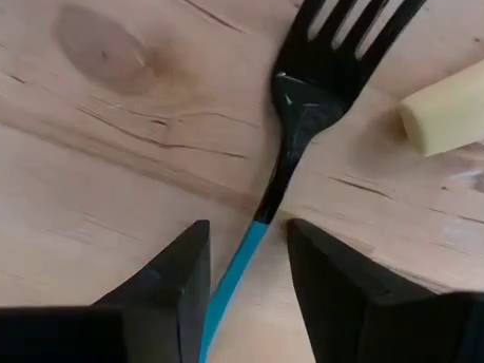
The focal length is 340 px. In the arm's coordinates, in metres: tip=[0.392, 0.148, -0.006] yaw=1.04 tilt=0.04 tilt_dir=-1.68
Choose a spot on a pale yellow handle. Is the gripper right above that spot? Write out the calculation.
Pale yellow handle: at (479, 94)
Where the gripper would land: (250, 231)
Error right in the image ~ 0.056 m
Error up in the image ~ 0.045 m
Image right, in the arm's axes = (cos(yaw), sin(yaw)) = (cos(1.04), sin(1.04)) = (0.506, 0.862)
Image up, in the arm's axes = (-sin(yaw), cos(yaw)) = (-0.862, 0.506)
Move = error right * image right + error up * image up = 0.056 * (0.506, 0.862) + 0.045 * (-0.862, 0.506) = (-0.010, 0.071) m
Goal = tip + move = (0.392, 0.148) + (-0.010, 0.071) = (0.382, 0.219) m
Distance to move = sqrt((-0.010)**2 + 0.071**2) = 0.072 m
Lined up (within 0.02 m)? 0.072 >= 0.02, so no
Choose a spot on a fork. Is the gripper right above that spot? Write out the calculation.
Fork: at (294, 141)
Where the gripper would land: (250, 231)
Error right in the image ~ 0.011 m
Error up in the image ~ 0.030 m
Image right, in the arm's axes = (cos(yaw), sin(yaw)) = (cos(1.04), sin(1.04)) = (0.506, 0.862)
Image up, in the arm's axes = (-sin(yaw), cos(yaw)) = (-0.862, 0.506)
Move = error right * image right + error up * image up = 0.011 * (0.506, 0.862) + 0.030 * (-0.862, 0.506) = (-0.020, 0.025) m
Goal = tip + move = (0.392, 0.148) + (-0.020, 0.025) = (0.372, 0.173) m
Distance to move = sqrt((-0.020)**2 + 0.025**2) = 0.032 m
Lined up (within 0.02 m)? 0.032 >= 0.02, so no
